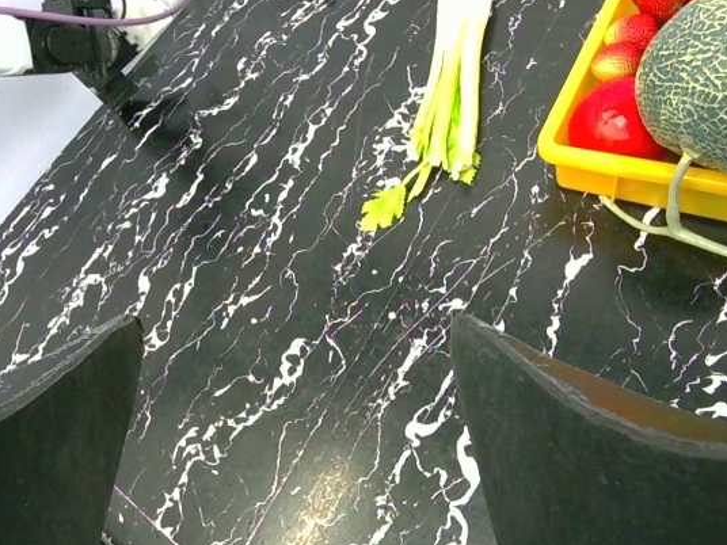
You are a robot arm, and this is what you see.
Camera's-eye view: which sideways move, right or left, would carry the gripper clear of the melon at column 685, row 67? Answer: left
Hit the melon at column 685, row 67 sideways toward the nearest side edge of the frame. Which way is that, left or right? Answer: right
